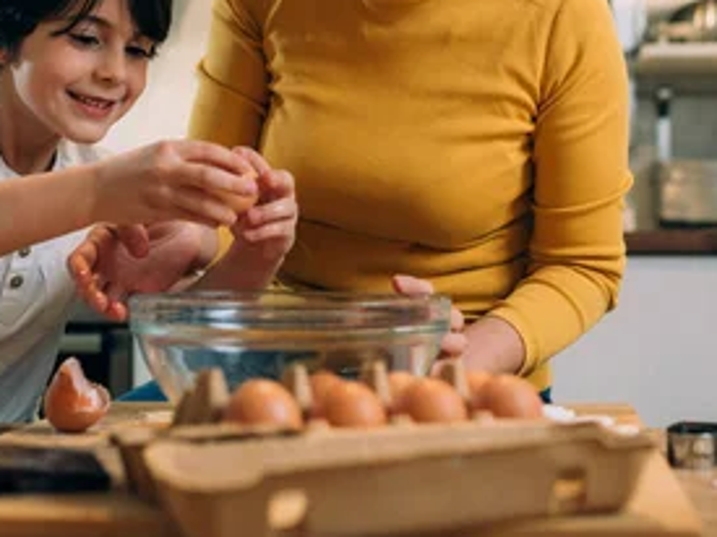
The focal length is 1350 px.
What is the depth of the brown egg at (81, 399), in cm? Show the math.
Endpoints: (54, 373), (100, 421)
Real size ≈ 5.0 cm
Size in the image = √((100 - 54)² + (421 - 373)²) = 66 px
Depth = focal length × real size / size in the image = 1350 × 5.0 / 66 = 102.3 cm
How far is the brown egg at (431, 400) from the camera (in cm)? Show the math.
Endpoints: (394, 400), (465, 400)
Real size ≈ 4.1 cm
Size in the image = 465 - 394 = 71 px
Depth = focal length × real size / size in the image = 1350 × 4.1 / 71 = 78.0 cm
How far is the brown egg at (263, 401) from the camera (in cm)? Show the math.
Endpoints: (225, 409), (302, 413)
Real size ≈ 4.5 cm
Size in the image = √((302 - 225)² + (413 - 409)²) = 77 px
Depth = focal length × real size / size in the image = 1350 × 4.5 / 77 = 78.9 cm
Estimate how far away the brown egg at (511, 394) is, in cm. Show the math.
Endpoints: (470, 398), (543, 404)
Real size ≈ 4.4 cm
Size in the image = √((543 - 470)² + (404 - 398)²) = 73 px
Depth = focal length × real size / size in the image = 1350 × 4.4 / 73 = 81.4 cm
